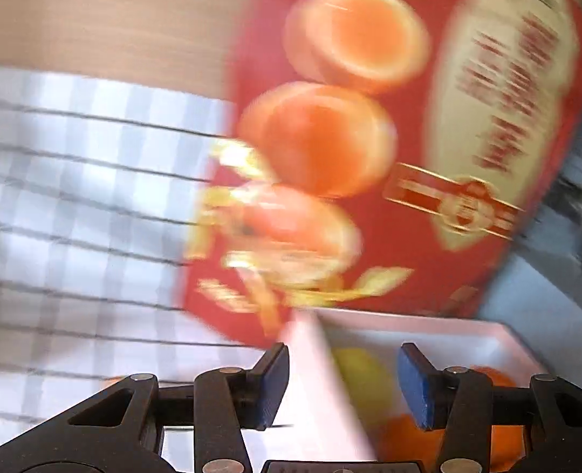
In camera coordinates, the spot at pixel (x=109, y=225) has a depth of 29.4 cm.
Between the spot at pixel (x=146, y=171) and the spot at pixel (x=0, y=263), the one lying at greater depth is the spot at pixel (x=146, y=171).
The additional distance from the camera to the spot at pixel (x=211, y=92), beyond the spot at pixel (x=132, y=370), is 5.3 cm.
